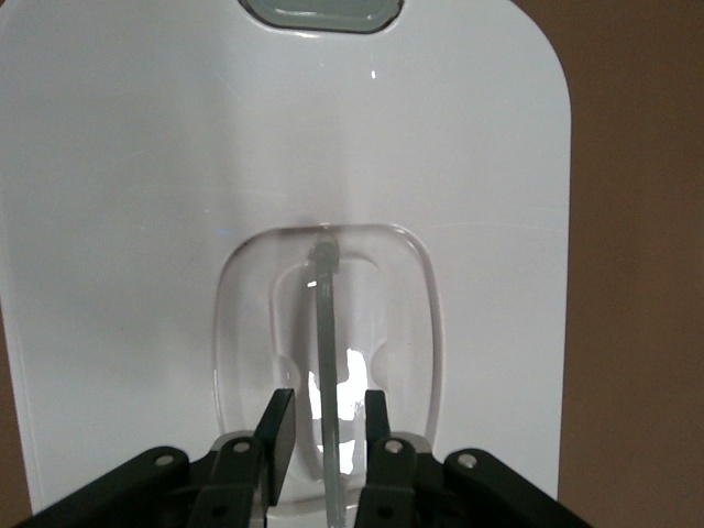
- real distance the surface at (x=384, y=484) to the surface at (x=638, y=206): 41.2 cm
- viewer distance to the surface at (x=384, y=484): 9.7 cm
- camera depth of the surface at (x=314, y=168): 16.4 cm
- closest between the surface at (x=592, y=158) and the surface at (x=202, y=334): the surface at (x=202, y=334)
- farther object (the surface at (x=619, y=31) | the surface at (x=130, y=125)): the surface at (x=619, y=31)
- depth reading for the surface at (x=638, y=206): 39.8 cm
- the surface at (x=314, y=168) → the surface at (x=202, y=334) length: 7.7 cm
- point-to-point distance the surface at (x=130, y=125)–the surface at (x=619, y=31): 41.4 cm
